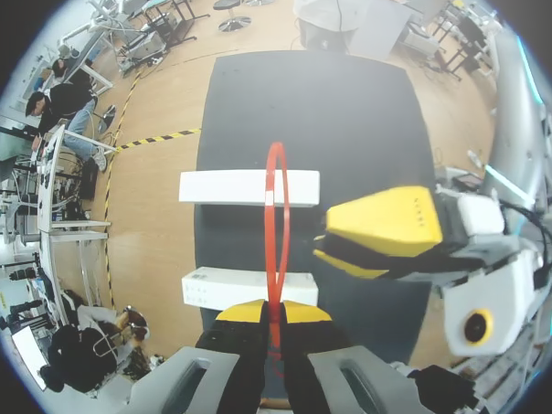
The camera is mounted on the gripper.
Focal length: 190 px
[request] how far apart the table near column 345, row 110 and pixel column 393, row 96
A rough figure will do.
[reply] about 0.20 meters
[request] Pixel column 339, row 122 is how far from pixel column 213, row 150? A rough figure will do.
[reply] about 0.34 meters
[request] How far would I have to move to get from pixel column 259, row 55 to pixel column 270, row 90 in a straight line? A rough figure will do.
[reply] about 0.18 meters
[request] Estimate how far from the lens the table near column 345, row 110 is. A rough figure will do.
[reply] about 0.47 meters
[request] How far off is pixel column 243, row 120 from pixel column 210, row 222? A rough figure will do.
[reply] about 0.28 meters
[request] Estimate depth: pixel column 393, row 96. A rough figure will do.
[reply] about 0.46 meters
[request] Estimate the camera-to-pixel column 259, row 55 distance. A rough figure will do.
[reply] about 0.50 meters
